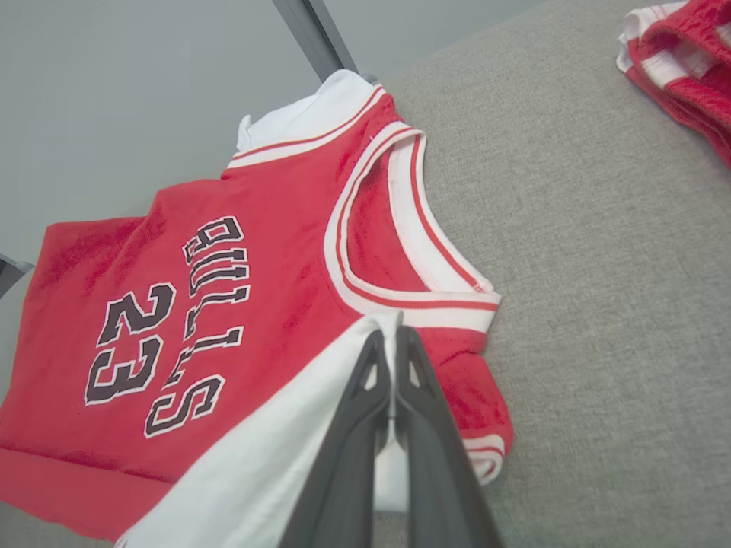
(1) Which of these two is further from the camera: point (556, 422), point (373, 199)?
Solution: point (373, 199)
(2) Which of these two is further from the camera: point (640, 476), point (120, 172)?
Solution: point (120, 172)
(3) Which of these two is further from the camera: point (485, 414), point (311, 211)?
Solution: point (311, 211)
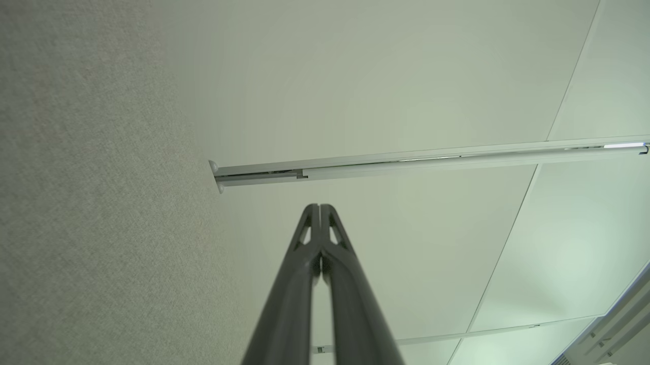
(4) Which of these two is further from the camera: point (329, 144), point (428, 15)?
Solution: point (329, 144)
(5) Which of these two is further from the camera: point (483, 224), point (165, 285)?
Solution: point (483, 224)
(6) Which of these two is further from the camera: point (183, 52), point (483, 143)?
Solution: point (483, 143)
